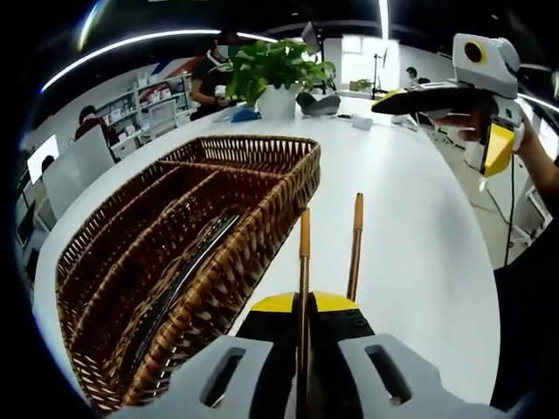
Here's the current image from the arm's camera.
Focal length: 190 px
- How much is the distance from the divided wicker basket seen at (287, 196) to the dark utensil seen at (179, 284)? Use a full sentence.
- The segment joining the divided wicker basket seen at (287, 196) and the dark utensil seen at (179, 284) has a length of 0.118 m.
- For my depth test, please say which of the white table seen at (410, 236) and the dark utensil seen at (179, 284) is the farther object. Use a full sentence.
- Between the white table seen at (410, 236) and the dark utensil seen at (179, 284), the object deeper in the scene is the white table.
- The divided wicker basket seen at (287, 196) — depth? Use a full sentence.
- The estimated depth of the divided wicker basket seen at (287, 196) from the camera is 0.152 m.
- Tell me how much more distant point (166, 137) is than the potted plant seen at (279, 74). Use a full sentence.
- From the viewpoint, point (166, 137) is farther than the potted plant seen at (279, 74) by approximately 0.205 m.
